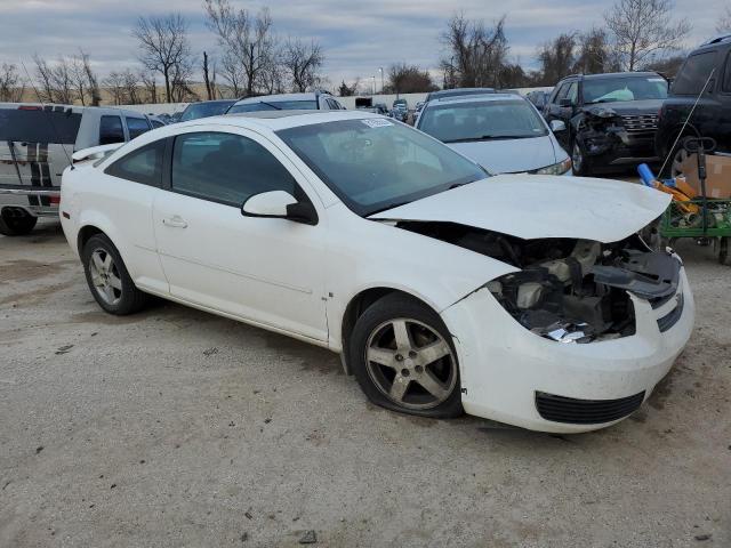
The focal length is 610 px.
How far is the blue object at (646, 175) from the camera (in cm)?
555.5
